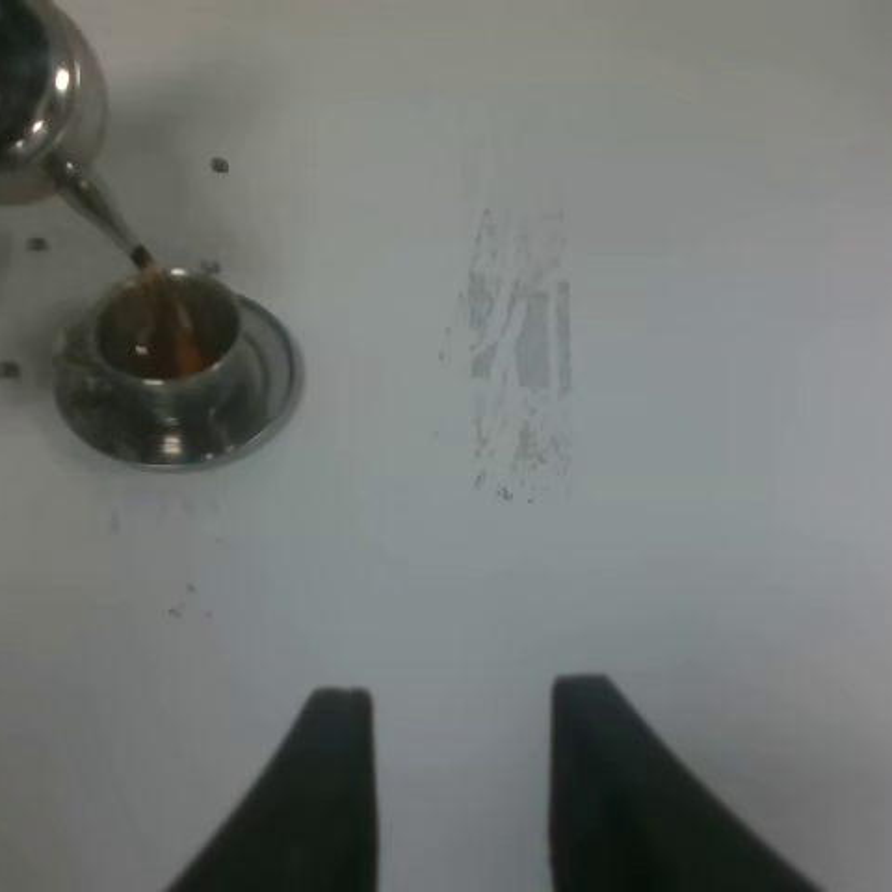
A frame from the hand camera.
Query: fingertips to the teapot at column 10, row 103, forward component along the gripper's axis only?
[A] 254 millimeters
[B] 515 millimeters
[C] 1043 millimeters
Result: A
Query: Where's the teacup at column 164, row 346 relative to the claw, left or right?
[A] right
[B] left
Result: B
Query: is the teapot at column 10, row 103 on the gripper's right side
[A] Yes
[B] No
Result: B
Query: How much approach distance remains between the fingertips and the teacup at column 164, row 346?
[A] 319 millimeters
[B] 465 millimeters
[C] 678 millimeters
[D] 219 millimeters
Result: A
